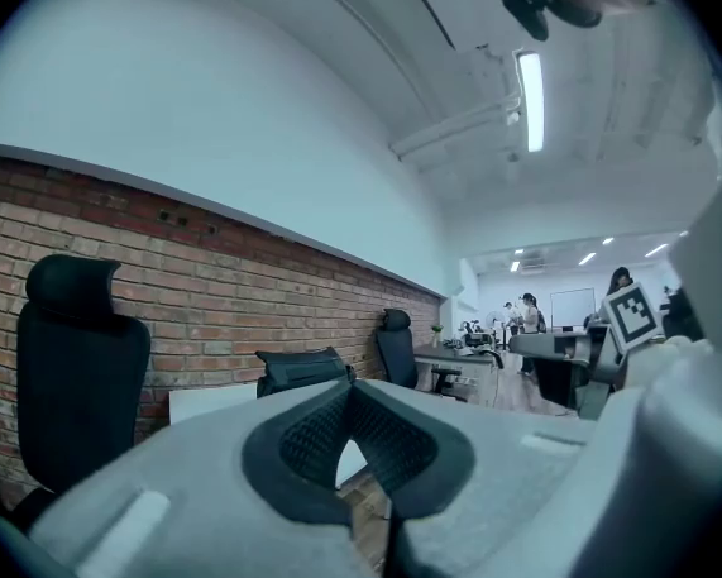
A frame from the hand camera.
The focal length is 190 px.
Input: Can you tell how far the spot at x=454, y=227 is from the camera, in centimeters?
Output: 296.4 cm
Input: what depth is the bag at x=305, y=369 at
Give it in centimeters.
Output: 54.1 cm
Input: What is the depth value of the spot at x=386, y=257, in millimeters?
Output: 1381 mm
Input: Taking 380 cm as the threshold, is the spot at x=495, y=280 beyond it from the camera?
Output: yes
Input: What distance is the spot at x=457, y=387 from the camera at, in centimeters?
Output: 265.7 cm
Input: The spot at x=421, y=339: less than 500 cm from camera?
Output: yes
